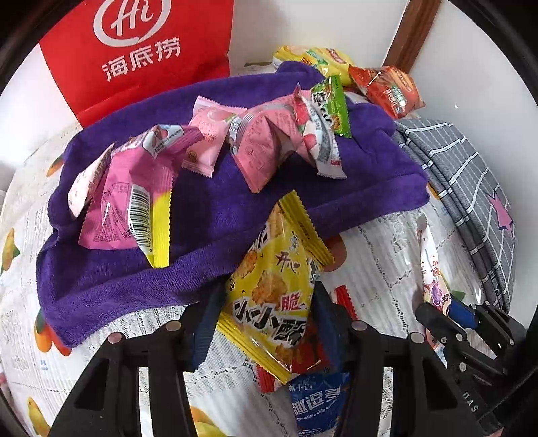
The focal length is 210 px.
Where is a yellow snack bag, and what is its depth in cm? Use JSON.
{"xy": [264, 314], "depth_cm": 8.7}
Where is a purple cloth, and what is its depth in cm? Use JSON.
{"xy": [202, 219], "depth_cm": 14.8}
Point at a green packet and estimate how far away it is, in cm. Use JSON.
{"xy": [328, 94], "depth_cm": 16.8}
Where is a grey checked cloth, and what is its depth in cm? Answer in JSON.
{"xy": [423, 143], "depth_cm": 18.7}
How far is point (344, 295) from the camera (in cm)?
11.9
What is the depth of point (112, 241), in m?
0.116
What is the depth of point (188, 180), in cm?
16.2
